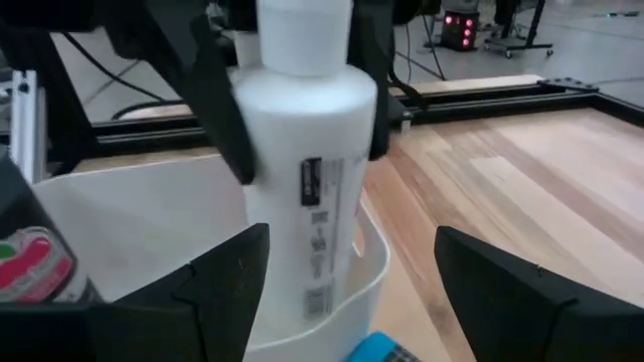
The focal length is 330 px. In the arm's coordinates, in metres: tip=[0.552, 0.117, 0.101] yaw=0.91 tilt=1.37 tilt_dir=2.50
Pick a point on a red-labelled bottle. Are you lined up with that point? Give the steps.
Red-labelled bottle: pixel (40, 263)
Where the gripper would land if it went straight down: below the image
Offset right in the image ≈ -0.116 m
Offset up in the image ≈ 0.003 m
Image right, in the arm's axes = (cos(yaw), sin(yaw)) = (cos(0.91), sin(0.91)) = (0.614, 0.790)
Image up, in the arm's axes = (-sin(yaw), cos(yaw)) = (-0.790, 0.614)
Move = offset right · image right + offset up · image up = -0.116 · (0.614, 0.790) + 0.003 · (-0.790, 0.614) = (-0.074, -0.090) m
Goal = tip + move = (0.552, 0.117) + (-0.074, -0.090) = (0.478, 0.027) m
Distance to move = √((-0.074)² + (-0.090)²) = 0.117 m
Lined up (within 0.02 m)? 0.117 ≥ 0.02, so no
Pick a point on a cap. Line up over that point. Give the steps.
Cap: pixel (303, 31)
Where the gripper would land if it went straight down: below the image
Offset right in the image ≈ -0.013 m
Offset up in the image ≈ 0.018 m
Image right, in the arm's axes = (cos(yaw), sin(yaw)) = (cos(0.91), sin(0.91)) = (0.614, 0.790)
Image up, in the arm's axes = (-sin(yaw), cos(yaw)) = (-0.790, 0.614)
Move = offset right · image right + offset up · image up = -0.013 · (0.614, 0.790) + 0.018 · (-0.790, 0.614) = (-0.022, 0.001) m
Goal = tip + move = (0.552, 0.117) + (-0.022, 0.001) = (0.530, 0.118) m
Distance to move = √((-0.022)² + 0.001²) = 0.022 m
Already lined up (within 0.02 m)? 0.022 ≥ 0.02, so no
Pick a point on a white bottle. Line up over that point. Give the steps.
White bottle: pixel (303, 171)
Where the gripper would land if it went straight down: below the image
Offset right in the image ≈ -0.015 m
Offset up in the image ≈ 0.008 m
Image right, in the arm's axes = (cos(yaw), sin(yaw)) = (cos(0.91), sin(0.91)) = (0.614, 0.790)
Image up, in the arm's axes = (-sin(yaw), cos(yaw)) = (-0.790, 0.614)
Move = offset right · image right + offset up · image up = -0.015 · (0.614, 0.790) + 0.008 · (-0.790, 0.614) = (-0.016, -0.007) m
Goal = tip + move = (0.552, 0.117) + (-0.016, -0.007) = (0.536, 0.110) m
Distance to move = √((-0.016)² + (-0.007)²) = 0.017 m
Already lined up (within 0.02 m)? 0.017 < 0.02, so yes
